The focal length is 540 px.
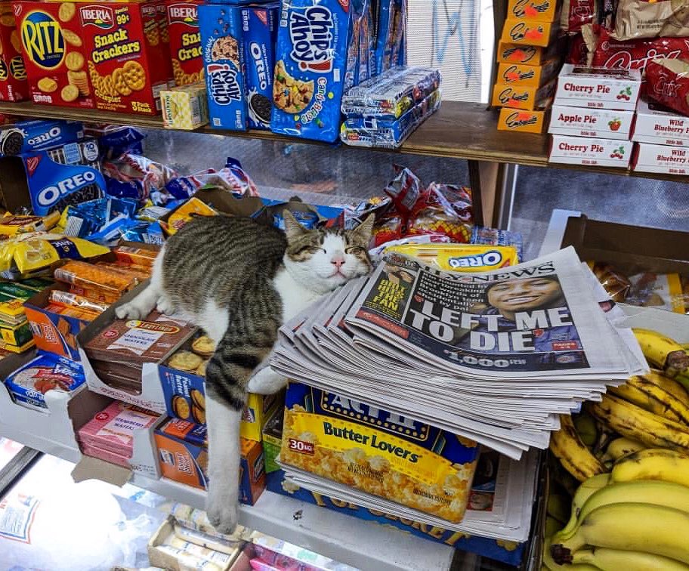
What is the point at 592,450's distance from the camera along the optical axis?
41.2 inches

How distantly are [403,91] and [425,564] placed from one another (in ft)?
3.16

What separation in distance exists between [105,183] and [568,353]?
1773mm

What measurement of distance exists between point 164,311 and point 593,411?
1025 millimetres

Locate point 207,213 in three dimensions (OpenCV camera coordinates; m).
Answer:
(-0.44, -0.23, 1.74)

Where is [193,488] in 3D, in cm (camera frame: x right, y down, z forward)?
(-32, 43, 114)

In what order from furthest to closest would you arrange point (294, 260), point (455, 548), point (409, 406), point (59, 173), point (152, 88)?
1. point (59, 173)
2. point (152, 88)
3. point (294, 260)
4. point (455, 548)
5. point (409, 406)

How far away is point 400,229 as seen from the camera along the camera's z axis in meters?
1.60

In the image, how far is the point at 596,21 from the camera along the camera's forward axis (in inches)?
45.6

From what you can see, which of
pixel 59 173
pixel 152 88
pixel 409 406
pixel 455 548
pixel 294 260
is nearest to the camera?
pixel 409 406

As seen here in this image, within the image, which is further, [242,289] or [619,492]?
[242,289]

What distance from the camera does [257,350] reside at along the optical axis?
44.2 inches

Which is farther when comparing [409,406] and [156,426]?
[156,426]

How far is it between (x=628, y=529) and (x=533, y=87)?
894 millimetres

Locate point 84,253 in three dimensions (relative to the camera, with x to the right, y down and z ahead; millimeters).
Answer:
(-757, -93, 1565)

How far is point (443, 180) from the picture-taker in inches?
76.2

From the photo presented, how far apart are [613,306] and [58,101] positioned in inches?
64.2

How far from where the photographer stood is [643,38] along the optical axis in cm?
110

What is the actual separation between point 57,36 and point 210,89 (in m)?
0.58

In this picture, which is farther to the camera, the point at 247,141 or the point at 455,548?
the point at 247,141

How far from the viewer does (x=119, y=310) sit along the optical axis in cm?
134

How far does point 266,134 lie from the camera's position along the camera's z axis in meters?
1.34

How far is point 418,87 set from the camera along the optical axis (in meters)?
1.30
